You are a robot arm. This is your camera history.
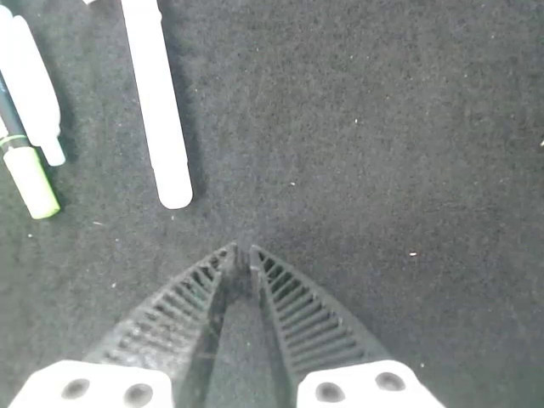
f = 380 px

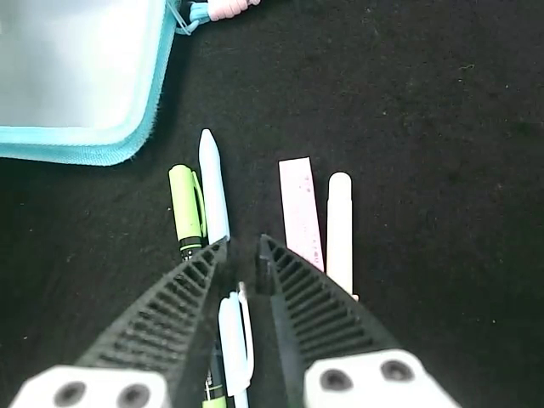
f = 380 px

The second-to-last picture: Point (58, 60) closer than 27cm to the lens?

yes

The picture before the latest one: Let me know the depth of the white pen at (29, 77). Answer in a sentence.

The depth at the white pen at (29, 77) is 14.3cm.

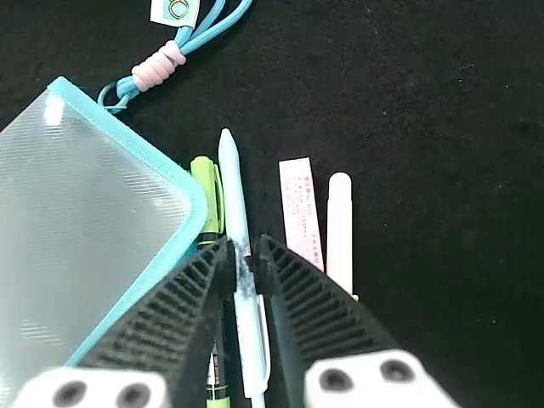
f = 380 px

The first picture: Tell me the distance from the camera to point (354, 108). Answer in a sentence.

Relative to the camera, point (354, 108) sits at a depth of 14.2cm.

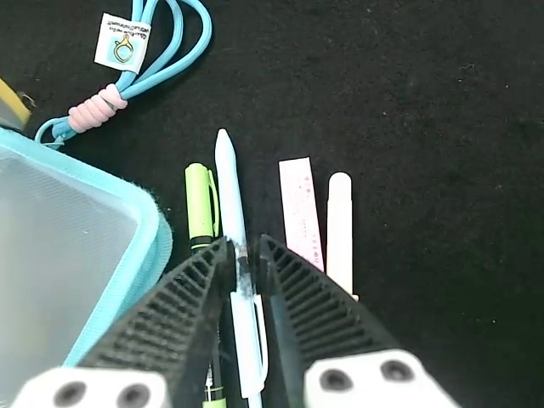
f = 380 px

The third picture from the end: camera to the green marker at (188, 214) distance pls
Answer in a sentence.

Along the camera's viewing axis, the green marker at (188, 214) is 19.8cm out.

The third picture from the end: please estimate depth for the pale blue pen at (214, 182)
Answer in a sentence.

The pale blue pen at (214, 182) has a depth from the camera of 20.4cm.

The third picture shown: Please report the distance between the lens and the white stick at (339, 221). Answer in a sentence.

The white stick at (339, 221) has a depth from the camera of 19.6cm.

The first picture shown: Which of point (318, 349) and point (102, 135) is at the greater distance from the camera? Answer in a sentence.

Depth comparison of point (318, 349) and point (102, 135): the farther is point (102, 135).

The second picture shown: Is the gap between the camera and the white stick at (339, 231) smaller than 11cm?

no

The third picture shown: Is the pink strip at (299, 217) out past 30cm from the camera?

no

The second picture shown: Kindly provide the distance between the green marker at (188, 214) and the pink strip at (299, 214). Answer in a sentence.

The green marker at (188, 214) and the pink strip at (299, 214) are 5.7cm apart.

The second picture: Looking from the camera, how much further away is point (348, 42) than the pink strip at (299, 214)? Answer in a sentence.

Point (348, 42) is farther from the camera than the pink strip at (299, 214) by 3.8cm.

